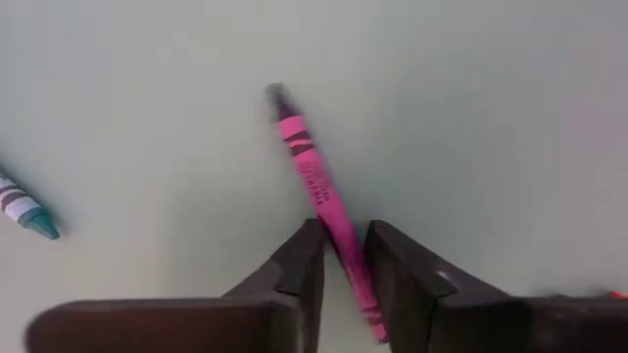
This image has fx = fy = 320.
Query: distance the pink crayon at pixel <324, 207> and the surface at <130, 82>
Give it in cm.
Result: about 7.7 centimeters
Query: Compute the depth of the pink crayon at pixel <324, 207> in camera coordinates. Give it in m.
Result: about 0.097 meters
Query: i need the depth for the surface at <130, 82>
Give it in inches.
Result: about 4.2 inches
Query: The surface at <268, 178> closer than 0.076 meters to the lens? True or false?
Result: false
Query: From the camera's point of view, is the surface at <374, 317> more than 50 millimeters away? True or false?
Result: true
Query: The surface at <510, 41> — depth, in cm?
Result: about 9.2 centimeters
